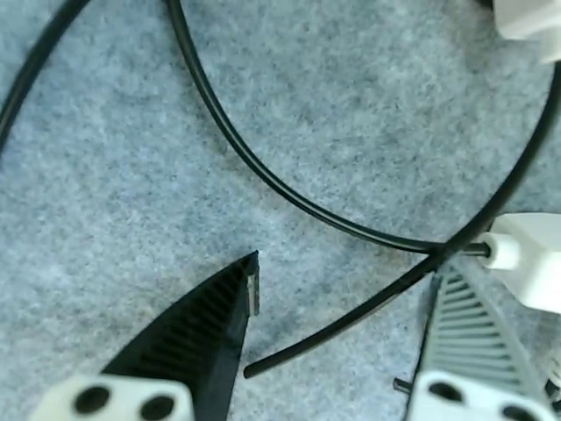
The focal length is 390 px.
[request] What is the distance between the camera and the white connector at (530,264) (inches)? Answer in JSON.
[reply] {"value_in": 4.2}
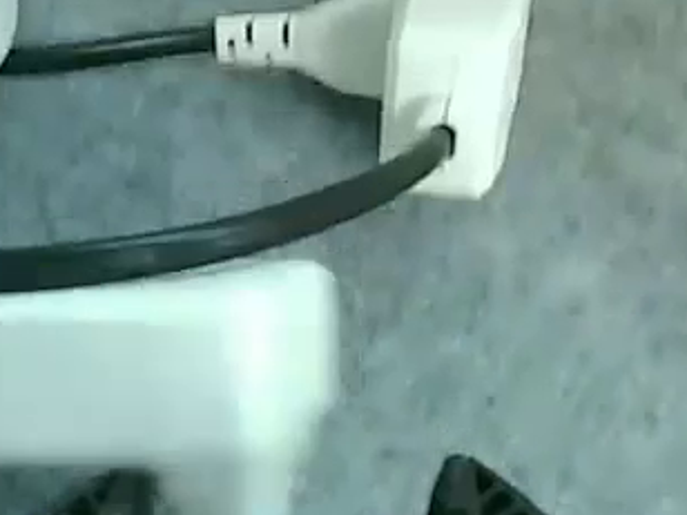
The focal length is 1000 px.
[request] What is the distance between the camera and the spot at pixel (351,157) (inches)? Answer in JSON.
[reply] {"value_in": 7.7}
